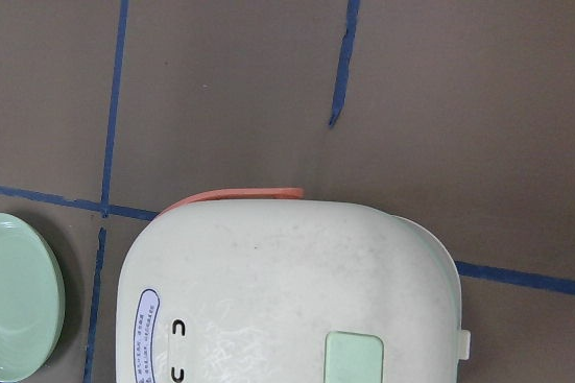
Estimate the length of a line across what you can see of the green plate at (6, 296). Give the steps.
Actual size ~ 19.8 cm
Opposite edges: (5, 214), (5, 381)
Size in pixels = 381 - 214 = 167 px
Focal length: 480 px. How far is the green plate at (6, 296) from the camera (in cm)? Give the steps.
Depth = focal length * actual size / size in pixels = 480 * 19.8 / 167 = 56.9 cm
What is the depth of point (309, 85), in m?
0.409
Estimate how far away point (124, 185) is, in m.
0.504
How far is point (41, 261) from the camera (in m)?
0.554
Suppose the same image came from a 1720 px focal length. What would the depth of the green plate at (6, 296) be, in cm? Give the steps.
Depth = focal length * actual size / size in pixels = 1720 * 19.8 / 167 = 203.9 cm
